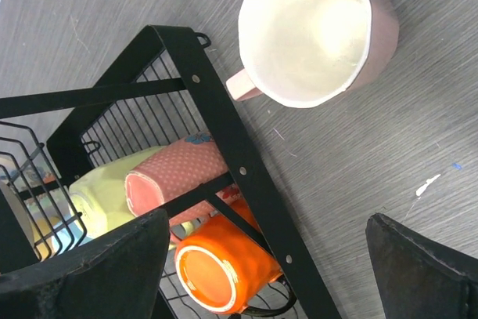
[request] Is the orange mug at x=225, y=266 more than 0.1 m in width? True or false?
[reply] false
[request] Camera distance of the orange mug at x=225, y=266?
[reply] 0.288 m
[request] Distance of the black handle at x=256, y=312 from the lens?
[reply] 0.397 m
